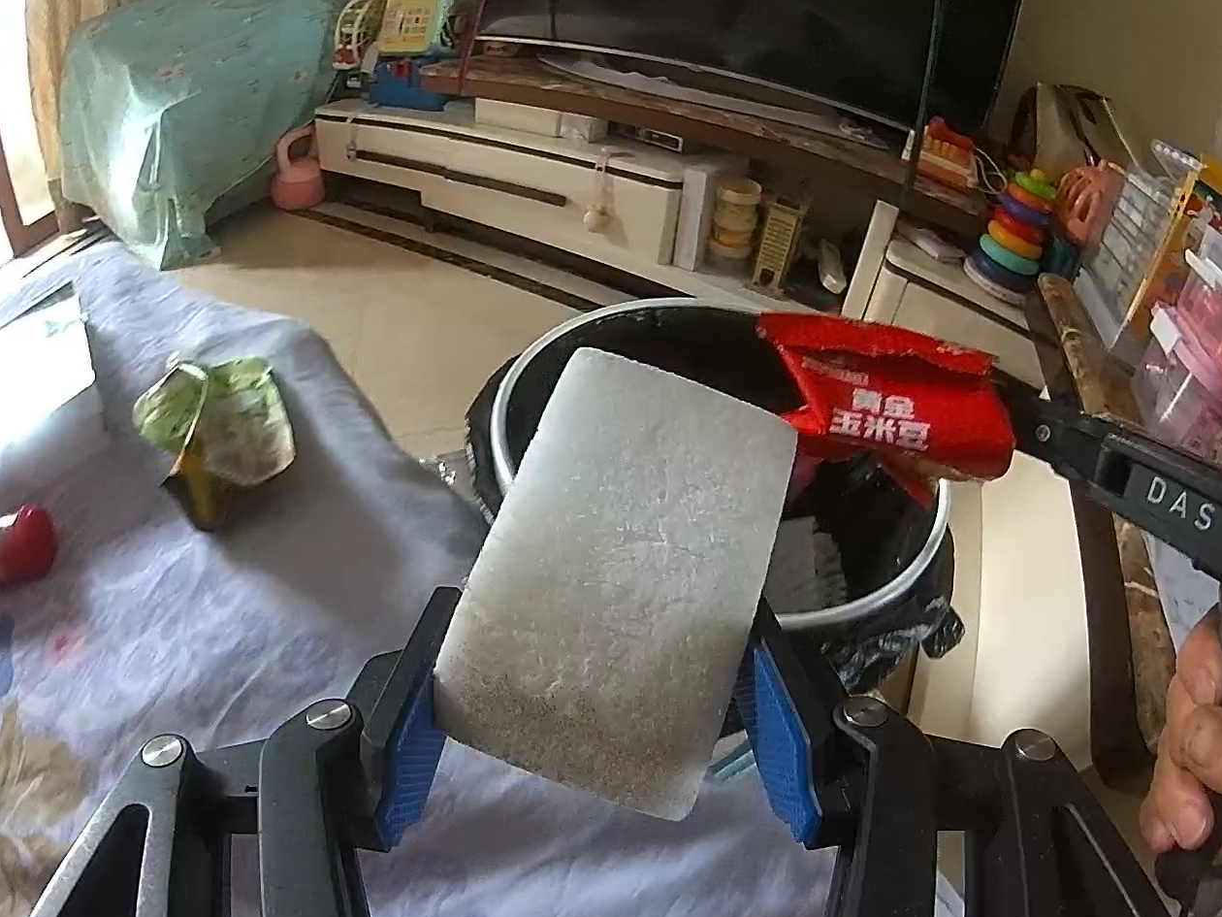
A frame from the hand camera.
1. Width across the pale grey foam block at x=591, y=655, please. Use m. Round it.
0.05 m
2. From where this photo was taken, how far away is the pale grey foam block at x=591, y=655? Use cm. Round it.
9 cm
